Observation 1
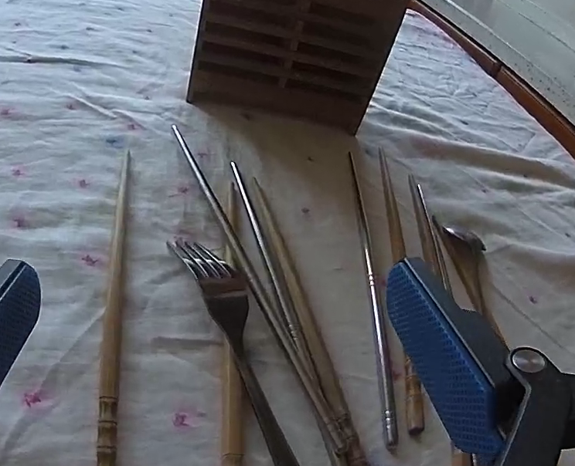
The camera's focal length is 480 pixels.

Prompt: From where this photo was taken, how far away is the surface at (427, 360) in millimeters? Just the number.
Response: 102

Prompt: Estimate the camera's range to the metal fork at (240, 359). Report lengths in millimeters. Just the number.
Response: 204

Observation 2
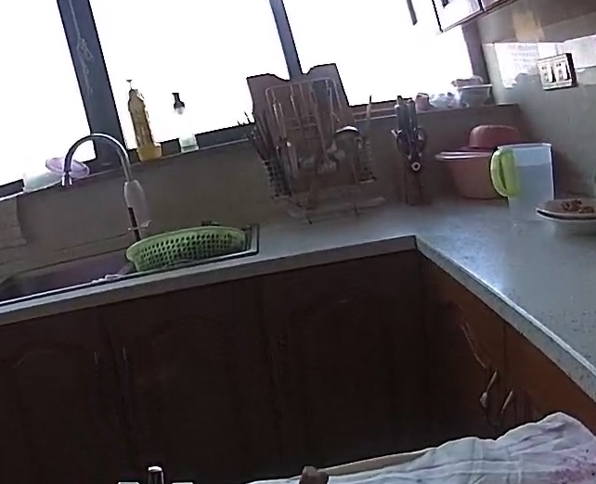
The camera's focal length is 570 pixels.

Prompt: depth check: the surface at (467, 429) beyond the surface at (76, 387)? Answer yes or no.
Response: No

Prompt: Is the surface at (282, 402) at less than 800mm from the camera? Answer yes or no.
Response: No

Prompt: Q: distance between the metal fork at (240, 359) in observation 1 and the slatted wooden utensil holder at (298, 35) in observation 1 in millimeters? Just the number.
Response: 225

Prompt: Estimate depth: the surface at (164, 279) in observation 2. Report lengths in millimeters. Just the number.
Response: 1210

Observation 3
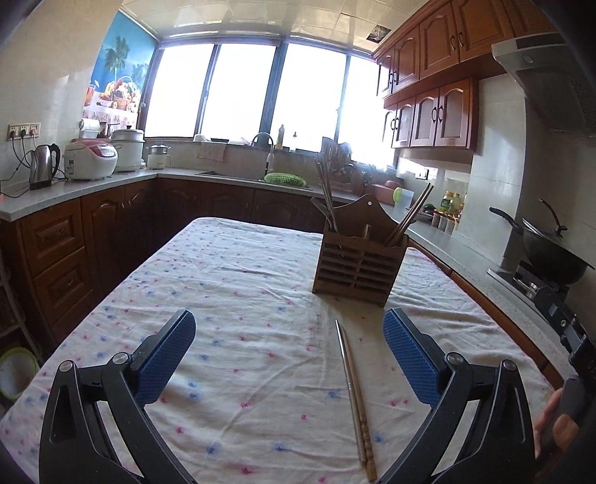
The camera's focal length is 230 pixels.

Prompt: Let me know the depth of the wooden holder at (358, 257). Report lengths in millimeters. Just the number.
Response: 368

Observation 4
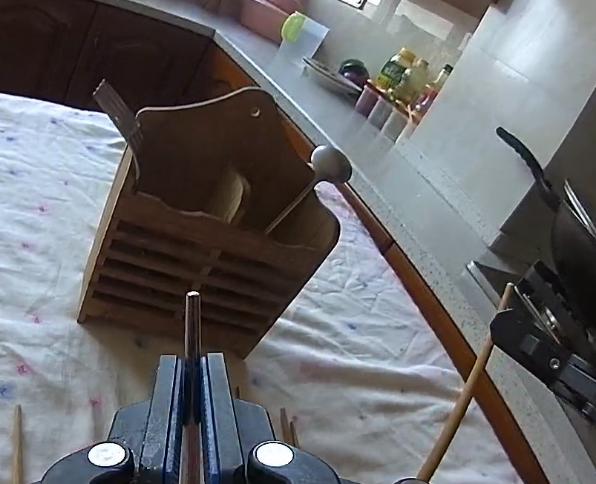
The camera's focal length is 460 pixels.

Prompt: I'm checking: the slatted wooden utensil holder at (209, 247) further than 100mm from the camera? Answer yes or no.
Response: Yes

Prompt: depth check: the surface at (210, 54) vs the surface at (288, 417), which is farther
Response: surface at (210, 54)

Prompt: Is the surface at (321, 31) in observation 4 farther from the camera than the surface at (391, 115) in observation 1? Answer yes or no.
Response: Yes

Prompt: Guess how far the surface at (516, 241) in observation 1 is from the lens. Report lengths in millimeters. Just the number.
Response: 337

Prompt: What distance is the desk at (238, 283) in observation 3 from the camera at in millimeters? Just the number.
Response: 387

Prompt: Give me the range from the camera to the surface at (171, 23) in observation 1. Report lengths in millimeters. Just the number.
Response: 438

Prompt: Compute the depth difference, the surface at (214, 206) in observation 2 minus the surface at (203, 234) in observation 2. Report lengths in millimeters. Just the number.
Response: 389

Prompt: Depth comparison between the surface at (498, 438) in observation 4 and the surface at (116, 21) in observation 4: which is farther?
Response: surface at (116, 21) in observation 4

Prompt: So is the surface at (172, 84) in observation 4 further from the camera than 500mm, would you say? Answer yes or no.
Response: Yes

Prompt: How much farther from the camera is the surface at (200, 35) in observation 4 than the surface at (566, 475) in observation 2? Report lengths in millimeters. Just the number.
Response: 817

